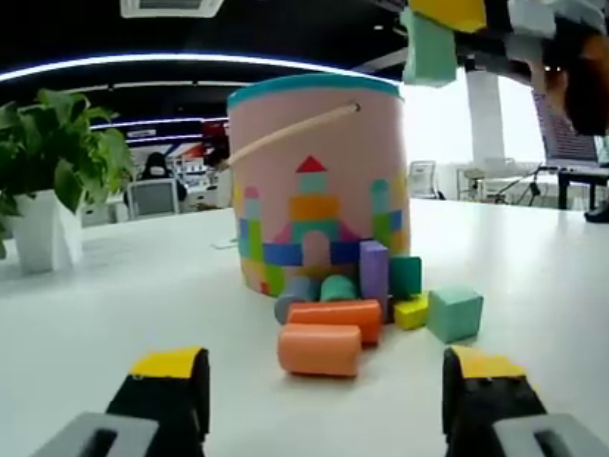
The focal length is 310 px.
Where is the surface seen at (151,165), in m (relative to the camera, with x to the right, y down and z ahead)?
(-1.480, -0.587, 2.703)

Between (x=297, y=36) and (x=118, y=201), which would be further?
(x=297, y=36)

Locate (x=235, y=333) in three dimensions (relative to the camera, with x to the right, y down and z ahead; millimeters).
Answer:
(-54, 82, 228)

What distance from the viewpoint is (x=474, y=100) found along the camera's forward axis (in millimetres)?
4037

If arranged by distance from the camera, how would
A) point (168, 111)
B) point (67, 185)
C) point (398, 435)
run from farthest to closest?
point (168, 111) → point (67, 185) → point (398, 435)

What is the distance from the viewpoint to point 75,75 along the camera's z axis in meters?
3.355

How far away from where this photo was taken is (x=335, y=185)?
26.0 centimetres

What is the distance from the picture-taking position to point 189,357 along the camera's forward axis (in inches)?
3.82

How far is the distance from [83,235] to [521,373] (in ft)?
2.988

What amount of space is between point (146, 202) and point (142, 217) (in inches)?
5.55

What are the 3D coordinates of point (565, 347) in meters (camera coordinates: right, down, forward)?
(0.176, 0.084, 0.145)

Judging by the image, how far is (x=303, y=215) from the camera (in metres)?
0.267

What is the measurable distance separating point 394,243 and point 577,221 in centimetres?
53.3

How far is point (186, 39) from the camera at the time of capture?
3130mm

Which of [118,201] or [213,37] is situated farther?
[213,37]

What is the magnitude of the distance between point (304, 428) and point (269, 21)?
3.914 meters

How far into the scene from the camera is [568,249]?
0.327m

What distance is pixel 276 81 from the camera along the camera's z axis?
9.84 inches

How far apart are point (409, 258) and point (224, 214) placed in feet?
2.471

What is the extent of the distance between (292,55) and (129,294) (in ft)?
15.255

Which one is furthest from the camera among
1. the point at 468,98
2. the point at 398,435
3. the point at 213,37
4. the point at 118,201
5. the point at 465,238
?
the point at 468,98

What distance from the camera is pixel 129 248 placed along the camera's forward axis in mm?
530
